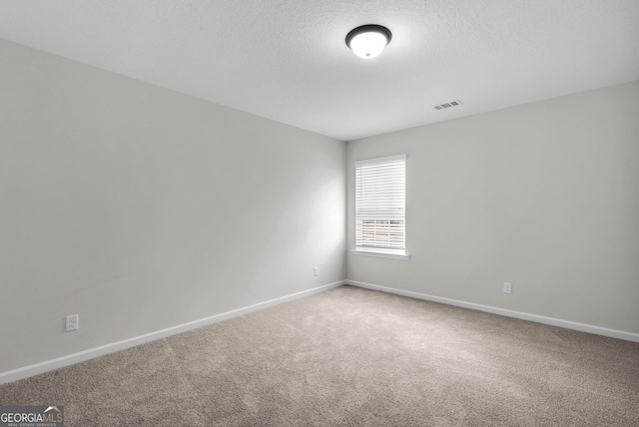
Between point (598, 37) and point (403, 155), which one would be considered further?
point (403, 155)

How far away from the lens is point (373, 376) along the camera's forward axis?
229 cm

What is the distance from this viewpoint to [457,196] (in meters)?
4.07

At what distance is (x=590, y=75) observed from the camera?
281cm

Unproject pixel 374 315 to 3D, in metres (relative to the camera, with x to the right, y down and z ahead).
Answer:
(0.68, 1.25, 3.67)

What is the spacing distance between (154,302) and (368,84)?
3.06 metres

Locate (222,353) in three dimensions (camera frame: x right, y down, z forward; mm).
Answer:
(-869, 1248, 2680)

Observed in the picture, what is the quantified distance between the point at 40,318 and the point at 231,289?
66.9 inches

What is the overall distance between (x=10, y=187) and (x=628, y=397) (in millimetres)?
4650

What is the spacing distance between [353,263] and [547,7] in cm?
405

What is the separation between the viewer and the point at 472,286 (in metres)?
3.94

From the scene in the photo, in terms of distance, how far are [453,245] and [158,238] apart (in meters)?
3.63

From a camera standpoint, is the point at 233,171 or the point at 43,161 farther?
the point at 233,171

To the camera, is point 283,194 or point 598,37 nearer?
point 598,37

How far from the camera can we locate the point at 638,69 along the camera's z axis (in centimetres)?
270

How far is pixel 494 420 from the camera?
180cm

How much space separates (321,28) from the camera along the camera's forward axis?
2.12 m

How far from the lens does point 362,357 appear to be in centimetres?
260

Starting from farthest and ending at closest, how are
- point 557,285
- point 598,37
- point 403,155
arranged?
1. point 403,155
2. point 557,285
3. point 598,37

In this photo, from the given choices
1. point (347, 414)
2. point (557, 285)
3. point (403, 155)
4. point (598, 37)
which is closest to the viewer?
point (347, 414)

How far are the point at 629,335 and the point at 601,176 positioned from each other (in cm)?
158

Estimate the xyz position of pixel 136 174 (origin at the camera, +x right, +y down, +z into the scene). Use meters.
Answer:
(-1.76, -0.37, 2.88)

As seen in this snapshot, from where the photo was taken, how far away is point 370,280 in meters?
4.96
